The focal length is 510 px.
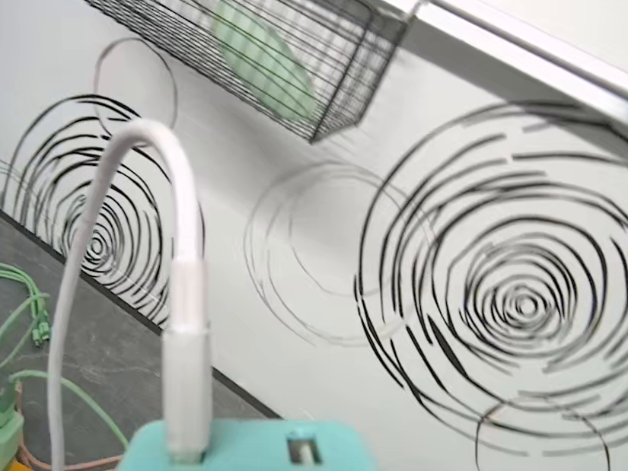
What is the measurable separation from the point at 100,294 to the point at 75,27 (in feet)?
1.017

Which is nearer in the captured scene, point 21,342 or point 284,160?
point 21,342

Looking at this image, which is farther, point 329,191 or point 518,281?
point 329,191

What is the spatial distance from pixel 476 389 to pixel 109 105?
523 mm

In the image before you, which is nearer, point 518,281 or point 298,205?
point 518,281

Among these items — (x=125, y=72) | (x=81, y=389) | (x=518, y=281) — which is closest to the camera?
(x=81, y=389)

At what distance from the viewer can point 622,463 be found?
523 millimetres

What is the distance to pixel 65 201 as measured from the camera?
64.9 cm

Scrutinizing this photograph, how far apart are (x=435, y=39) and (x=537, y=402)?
0.344 m

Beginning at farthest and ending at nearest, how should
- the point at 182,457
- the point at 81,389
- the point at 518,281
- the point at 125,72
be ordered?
the point at 125,72 → the point at 518,281 → the point at 81,389 → the point at 182,457

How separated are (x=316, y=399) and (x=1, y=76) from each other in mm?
572

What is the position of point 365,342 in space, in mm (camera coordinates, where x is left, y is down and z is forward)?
(-52, 113, 574)

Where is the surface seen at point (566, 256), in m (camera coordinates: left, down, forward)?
(-0.225, 0.021, 0.508)

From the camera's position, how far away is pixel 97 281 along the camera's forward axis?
2.075 feet

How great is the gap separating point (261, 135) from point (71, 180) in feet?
0.901

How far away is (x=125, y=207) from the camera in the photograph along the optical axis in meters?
0.630

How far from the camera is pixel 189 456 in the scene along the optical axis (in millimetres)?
70

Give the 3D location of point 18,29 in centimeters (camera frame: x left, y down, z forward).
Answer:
(38.7, -25.0, 63.4)

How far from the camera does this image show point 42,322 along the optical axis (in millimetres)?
489

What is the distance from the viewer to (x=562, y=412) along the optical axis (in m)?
0.531

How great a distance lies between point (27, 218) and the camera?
0.664m

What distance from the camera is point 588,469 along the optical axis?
1.745 ft

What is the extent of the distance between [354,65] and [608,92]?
0.669 ft
